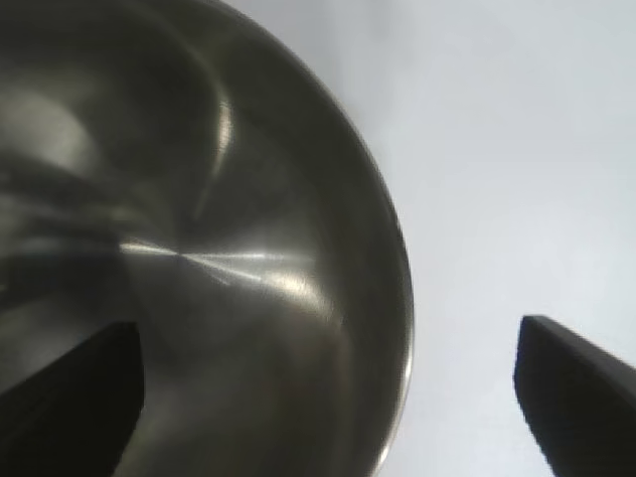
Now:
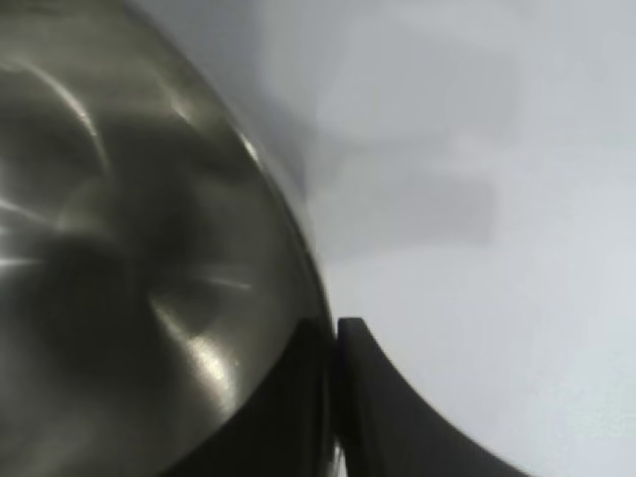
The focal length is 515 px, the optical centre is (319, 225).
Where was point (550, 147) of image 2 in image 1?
[437, 143]
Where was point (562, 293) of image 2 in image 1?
[443, 254]
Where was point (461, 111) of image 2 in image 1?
[374, 112]
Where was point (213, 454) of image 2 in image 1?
on the gripper
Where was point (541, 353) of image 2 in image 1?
[427, 301]
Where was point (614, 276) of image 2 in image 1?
[480, 241]
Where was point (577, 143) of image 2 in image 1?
[455, 141]
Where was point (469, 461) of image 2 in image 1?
on the gripper
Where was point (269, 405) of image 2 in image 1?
on the gripper
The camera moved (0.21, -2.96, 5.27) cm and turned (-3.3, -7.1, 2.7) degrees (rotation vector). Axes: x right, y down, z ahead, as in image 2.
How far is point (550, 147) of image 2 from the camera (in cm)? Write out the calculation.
Match in image 1: (437, 143)
Lens distortion: small
With the camera's turn undone = (437, 143) rotated by (3.3, 7.1, -2.7) degrees = (503, 101)
Parallax in x = 503 - 550 = -47 px
Pixels from centre = 503 - 319 = 184 px
Depth = (focal length × move right - pixels from centre × move ahead) / parallax = (515 × 0.21 - 184 × 5.27) / (-47) = (108.15 - 969.68) / (-47) = -861.53 / (-47) = 18.3 cm
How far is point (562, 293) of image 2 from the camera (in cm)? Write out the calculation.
Match in image 1: (443, 254)
Lens distortion: small
With the camera's turn undone = (443, 254) rotated by (3.3, 7.1, -2.7) degrees = (513, 217)
Parallax in y = 217 - 293 = -76 px
Pixels from centre = 217 - 225 = -8 px
Depth = (focal length × move down - pixels from centre × move ahead) / parallax = (515 × (-2.96) - (-8) × 5.27) / (-76) = (-1524.4 - (-42.16)) / (-76) = -1482.24 / (-76) = 19.5 cm
